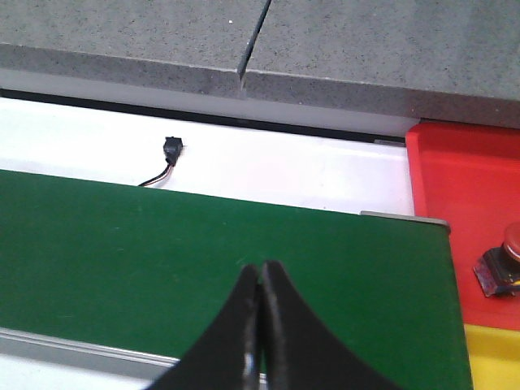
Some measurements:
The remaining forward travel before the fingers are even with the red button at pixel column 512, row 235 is 21 cm.
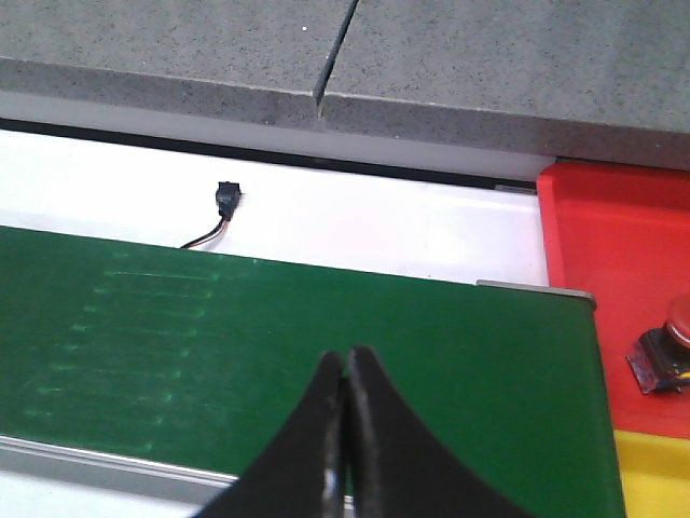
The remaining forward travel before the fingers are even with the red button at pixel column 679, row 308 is 21 cm.
